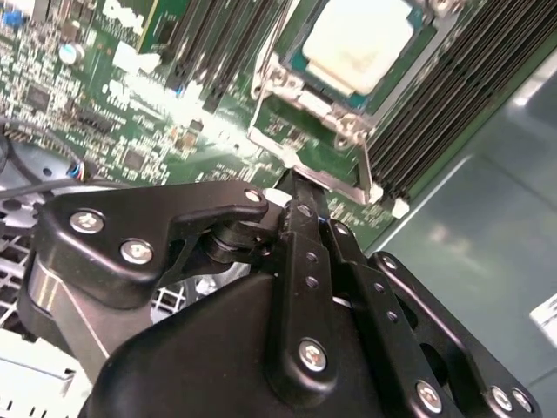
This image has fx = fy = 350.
Question: How far off is the spot at (360, 333) from whoever took this picture?
Answer: 0.083 m.

Question: In terms of distance to the camera, which is greater: the spot at (59, 358) or the spot at (236, 242)?
Answer: The spot at (59, 358).

Question: How far does the spot at (348, 160) lie from the point of view of this shot?
Answer: 0.207 m.

Question: How far from the camera would you say the spot at (84, 266) is?
Answer: 0.064 m.

Question: What's the depth to the spot at (458, 91)?
Answer: 0.185 m.

Question: Could you estimate how far the spot at (148, 167) is from the camera?
Answer: 0.210 m.

Question: If I drew a straight line from the spot at (458, 91) to the spot at (236, 242), how long would it be?
Answer: 0.151 m.

Question: Using depth, how far is the spot at (148, 167) from the spot at (360, 333)?
Answer: 0.169 m.

